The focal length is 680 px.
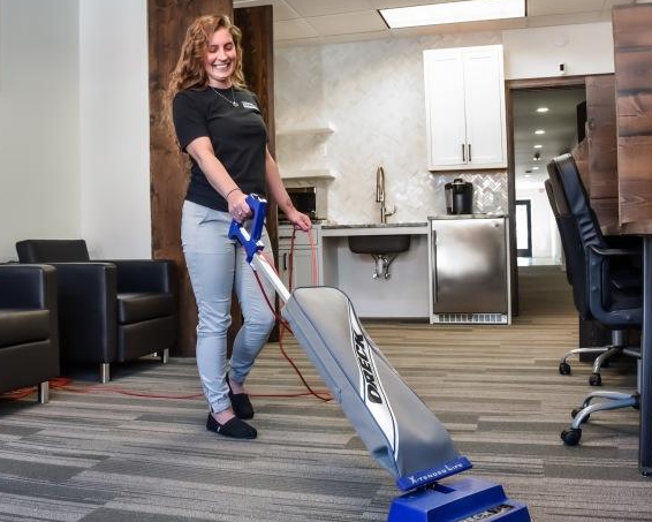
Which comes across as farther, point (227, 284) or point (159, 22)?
point (159, 22)

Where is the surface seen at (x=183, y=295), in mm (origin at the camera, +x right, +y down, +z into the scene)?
(-840, 204, 4023)

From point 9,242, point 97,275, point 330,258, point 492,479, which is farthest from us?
point 330,258

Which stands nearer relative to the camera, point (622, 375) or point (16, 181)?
point (622, 375)

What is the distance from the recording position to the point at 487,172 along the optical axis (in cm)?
588

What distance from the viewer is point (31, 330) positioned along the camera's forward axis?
2.72 meters

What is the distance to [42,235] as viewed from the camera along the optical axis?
415cm

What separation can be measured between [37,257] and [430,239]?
9.74 ft

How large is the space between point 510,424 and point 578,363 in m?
1.42

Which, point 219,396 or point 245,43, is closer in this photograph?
point 219,396

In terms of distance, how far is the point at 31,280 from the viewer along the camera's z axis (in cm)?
281

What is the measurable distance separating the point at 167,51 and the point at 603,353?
2976 millimetres

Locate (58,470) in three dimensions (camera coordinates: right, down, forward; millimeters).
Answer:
(-769, 602, 1950)

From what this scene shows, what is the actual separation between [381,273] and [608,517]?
14.9ft

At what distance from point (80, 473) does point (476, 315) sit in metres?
4.09

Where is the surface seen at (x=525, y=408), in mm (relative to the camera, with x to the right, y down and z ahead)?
(767, 566, 2622)

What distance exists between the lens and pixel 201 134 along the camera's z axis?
2089 mm

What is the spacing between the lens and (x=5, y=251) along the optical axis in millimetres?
3835

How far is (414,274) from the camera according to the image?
6.01 meters

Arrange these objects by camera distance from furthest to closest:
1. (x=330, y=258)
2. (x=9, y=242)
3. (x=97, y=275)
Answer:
1. (x=330, y=258)
2. (x=9, y=242)
3. (x=97, y=275)

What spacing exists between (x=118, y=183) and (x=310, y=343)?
324 centimetres

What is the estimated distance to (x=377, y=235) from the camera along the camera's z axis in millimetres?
5759

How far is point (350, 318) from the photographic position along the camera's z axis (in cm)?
158
